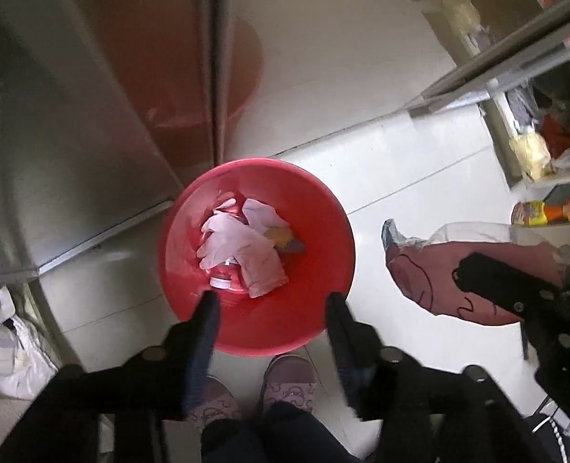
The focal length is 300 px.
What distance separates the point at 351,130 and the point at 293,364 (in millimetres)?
478

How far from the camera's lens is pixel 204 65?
14.1cm

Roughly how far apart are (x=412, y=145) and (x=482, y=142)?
0.29m

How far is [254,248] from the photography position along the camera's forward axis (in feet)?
1.47

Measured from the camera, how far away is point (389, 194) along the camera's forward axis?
590 mm

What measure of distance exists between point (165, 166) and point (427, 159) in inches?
23.09

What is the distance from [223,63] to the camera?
0.15 meters

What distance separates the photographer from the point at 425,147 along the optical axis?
2.038ft

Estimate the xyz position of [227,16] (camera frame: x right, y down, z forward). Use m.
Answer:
(-0.024, -0.096, 0.105)

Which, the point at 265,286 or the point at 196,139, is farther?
the point at 265,286

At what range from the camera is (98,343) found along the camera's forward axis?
1.441 ft

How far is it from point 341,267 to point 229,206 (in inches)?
8.08

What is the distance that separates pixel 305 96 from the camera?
27.4cm

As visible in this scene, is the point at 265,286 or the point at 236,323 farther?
the point at 265,286

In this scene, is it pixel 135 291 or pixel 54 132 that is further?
pixel 135 291

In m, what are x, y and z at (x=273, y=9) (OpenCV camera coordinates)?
(-0.004, -0.109, 0.115)

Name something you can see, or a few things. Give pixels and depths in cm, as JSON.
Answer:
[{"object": "red bin", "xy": [314, 317], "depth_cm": 34.2}]

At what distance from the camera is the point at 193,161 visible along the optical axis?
31.4 cm
